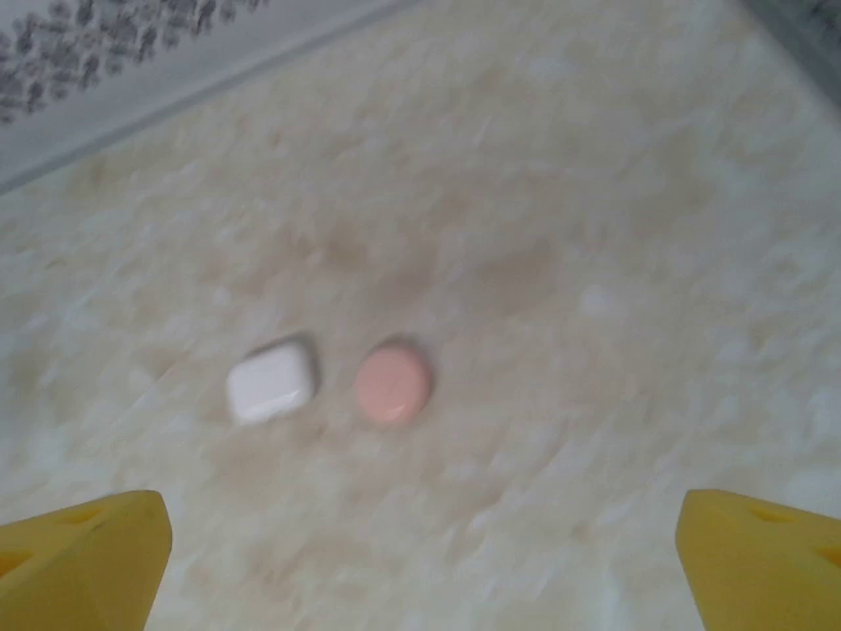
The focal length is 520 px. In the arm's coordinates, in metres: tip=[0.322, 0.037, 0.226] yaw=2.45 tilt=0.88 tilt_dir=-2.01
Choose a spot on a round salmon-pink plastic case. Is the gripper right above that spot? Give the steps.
Round salmon-pink plastic case: at (393, 383)
Going straight down, the gripper lands at: (534, 527)
Error right in the image: about -0.075 m
Error up in the image: about 0.082 m
Image right, in the arm's axes = (cos(yaw), sin(yaw)) = (cos(2.45), sin(2.45)) = (-0.770, 0.638)
Image up, in the arm's axes = (-sin(yaw), cos(yaw)) = (-0.638, -0.770)
Move = error right * image right + error up * image up = -0.075 * (-0.770, 0.638) + 0.082 * (-0.638, -0.770) = (0.005, -0.111) m
New position = tip + move = (0.322, 0.037) + (0.005, -0.111) = (0.327, -0.074) m
Length of the move = sqrt(0.005^2 + (-0.111)^2) = 0.111 m
Lined up (within 0.02 m)? 0.111 >= 0.02, so no
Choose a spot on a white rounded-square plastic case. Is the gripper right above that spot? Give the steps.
White rounded-square plastic case: at (272, 381)
Going straight down, the gripper lands at: (534, 527)
Error right in the image: about -0.157 m
Error up in the image: about 0.089 m
Image right, in the arm's axes = (cos(yaw), sin(yaw)) = (cos(2.45), sin(2.45)) = (-0.770, 0.638)
Image up, in the arm's axes = (-sin(yaw), cos(yaw)) = (-0.638, -0.770)
Move = error right * image right + error up * image up = -0.157 * (-0.770, 0.638) + 0.089 * (-0.638, -0.770) = (0.064, -0.169) m
New position = tip + move = (0.322, 0.037) + (0.064, -0.169) = (0.386, -0.132) m
Length of the move = sqrt(0.064^2 + (-0.169)^2) = 0.181 m
Lined up (within 0.02 m)? 0.181 >= 0.02, so no
